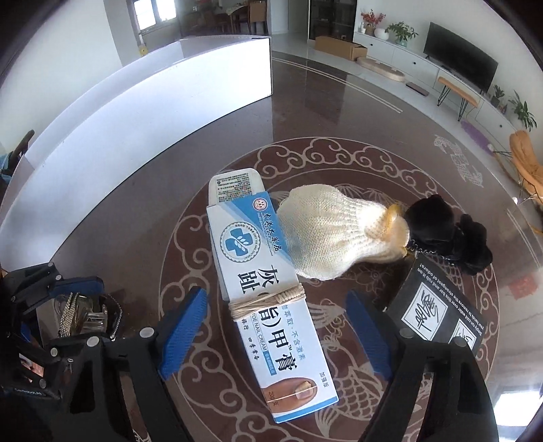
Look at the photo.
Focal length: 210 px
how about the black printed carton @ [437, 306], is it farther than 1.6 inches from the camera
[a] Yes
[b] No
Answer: [a]
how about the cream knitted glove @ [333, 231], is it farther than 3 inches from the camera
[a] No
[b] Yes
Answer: [b]
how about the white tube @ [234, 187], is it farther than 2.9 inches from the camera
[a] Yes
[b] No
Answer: [a]
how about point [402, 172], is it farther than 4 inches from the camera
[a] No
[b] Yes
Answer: [b]
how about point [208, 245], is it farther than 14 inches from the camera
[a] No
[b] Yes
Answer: [a]
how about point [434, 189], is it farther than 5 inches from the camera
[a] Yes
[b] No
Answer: [a]
